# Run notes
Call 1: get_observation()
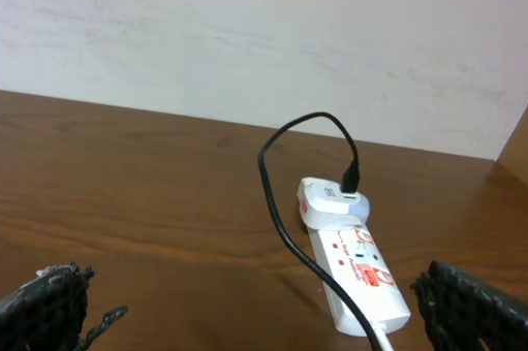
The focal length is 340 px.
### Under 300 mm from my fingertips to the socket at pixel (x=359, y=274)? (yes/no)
Yes

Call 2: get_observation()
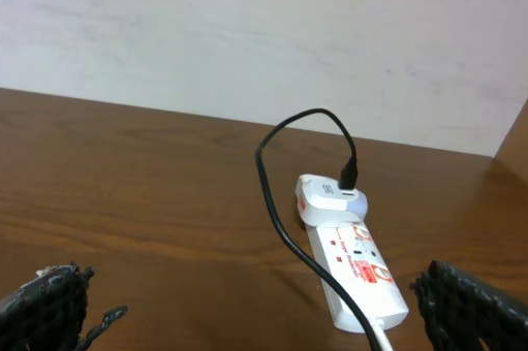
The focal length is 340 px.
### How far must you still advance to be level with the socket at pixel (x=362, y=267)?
About 174 mm

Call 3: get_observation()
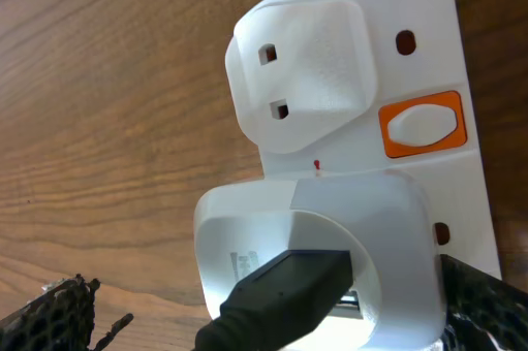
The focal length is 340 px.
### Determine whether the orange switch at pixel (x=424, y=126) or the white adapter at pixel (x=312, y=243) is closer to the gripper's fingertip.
The white adapter

